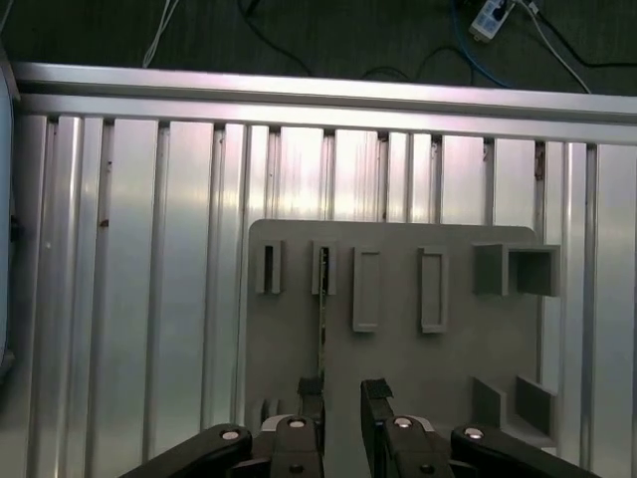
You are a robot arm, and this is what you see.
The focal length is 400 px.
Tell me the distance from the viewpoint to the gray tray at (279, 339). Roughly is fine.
Its depth is about 11 in.

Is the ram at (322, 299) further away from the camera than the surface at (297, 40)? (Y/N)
N.

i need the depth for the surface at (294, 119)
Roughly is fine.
Its depth is about 11 in.

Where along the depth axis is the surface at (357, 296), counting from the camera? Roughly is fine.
It's 10 in away.

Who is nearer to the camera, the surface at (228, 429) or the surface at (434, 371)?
It's the surface at (228, 429).

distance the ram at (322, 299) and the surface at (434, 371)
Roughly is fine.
Close to 4 in.

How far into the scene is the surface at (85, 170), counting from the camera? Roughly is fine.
Estimated at 11 in.

